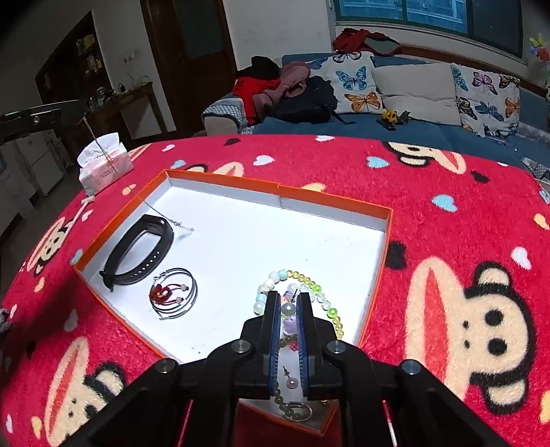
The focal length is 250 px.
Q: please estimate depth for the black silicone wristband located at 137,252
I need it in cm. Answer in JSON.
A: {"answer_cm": 25.8}
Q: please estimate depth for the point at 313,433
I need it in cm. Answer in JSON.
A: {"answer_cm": 9.5}
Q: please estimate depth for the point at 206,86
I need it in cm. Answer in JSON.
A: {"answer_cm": 215.5}
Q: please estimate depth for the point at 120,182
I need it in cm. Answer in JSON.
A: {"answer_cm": 42.6}
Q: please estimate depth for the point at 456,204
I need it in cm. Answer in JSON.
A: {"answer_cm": 23.0}
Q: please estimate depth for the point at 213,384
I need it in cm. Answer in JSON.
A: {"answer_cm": 6.1}
